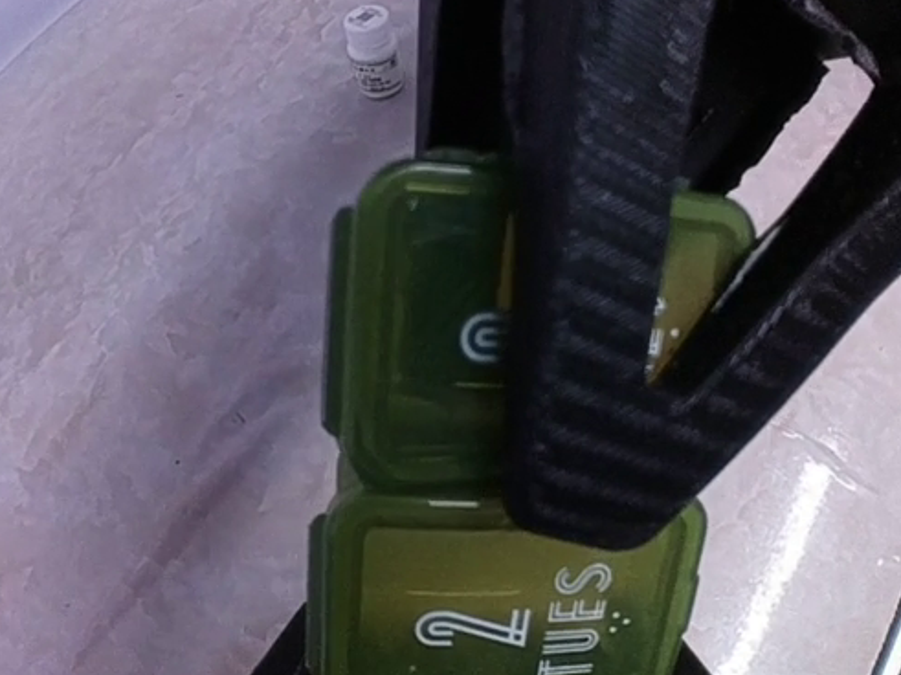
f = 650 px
How wide does the bottle @ [373, 44] measure? -> Around 27 millimetres
How far back from the lens is the bottle @ [373, 44]? -> Around 334 millimetres
